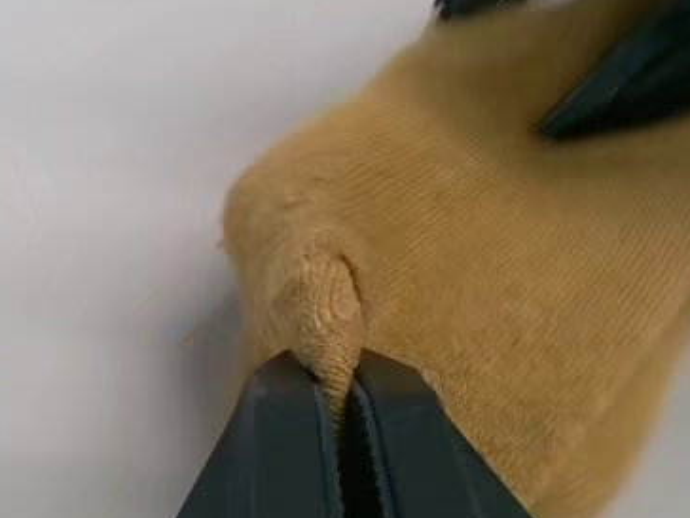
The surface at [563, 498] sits 104 millimetres from the camera.
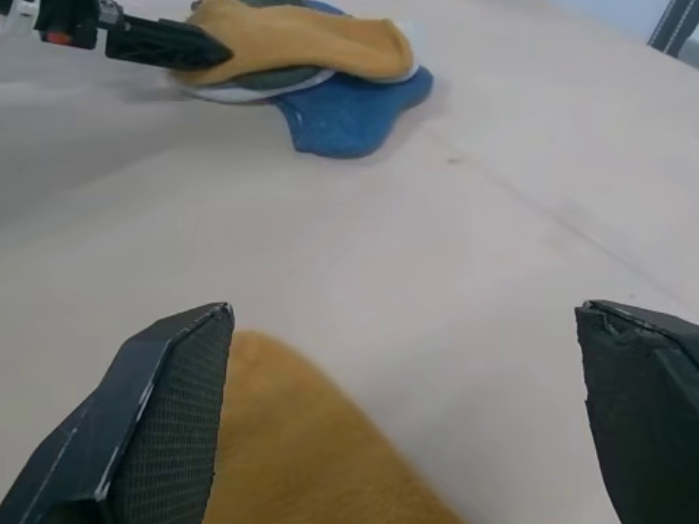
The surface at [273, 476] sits 189 millimetres from the camera.
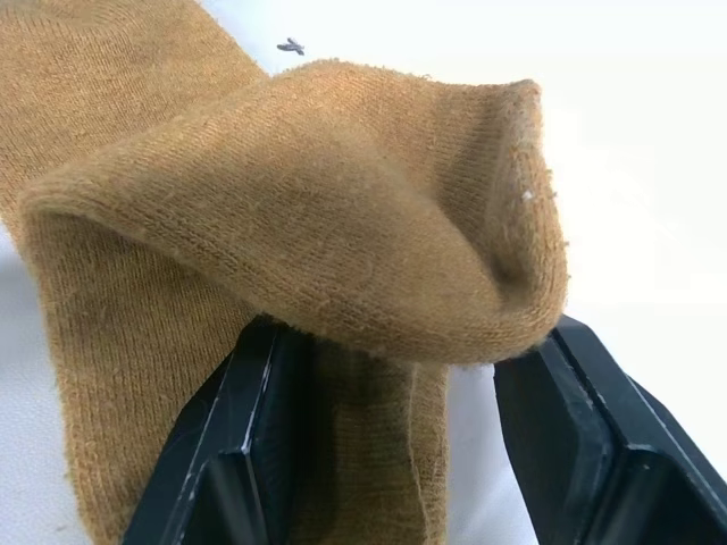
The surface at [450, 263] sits 66 millimetres from the camera.
